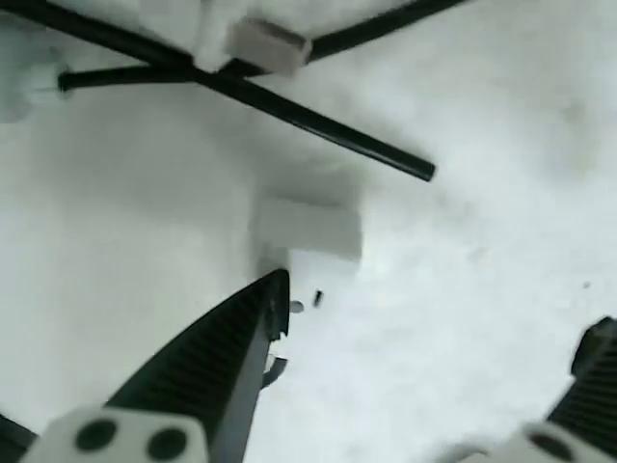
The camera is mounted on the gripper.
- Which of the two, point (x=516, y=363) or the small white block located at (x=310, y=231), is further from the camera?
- Point (x=516, y=363), it's more distant.
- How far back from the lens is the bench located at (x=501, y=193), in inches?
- Approximately 5.0 inches.
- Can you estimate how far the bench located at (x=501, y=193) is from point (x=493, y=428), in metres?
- roughly 0.117 metres
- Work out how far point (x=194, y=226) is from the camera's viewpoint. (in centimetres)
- Estimated at 14.4 centimetres.
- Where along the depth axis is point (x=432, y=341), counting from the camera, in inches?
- The camera is 6.5 inches from point (x=432, y=341).
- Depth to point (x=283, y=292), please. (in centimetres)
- It's roughly 13.3 centimetres from the lens.
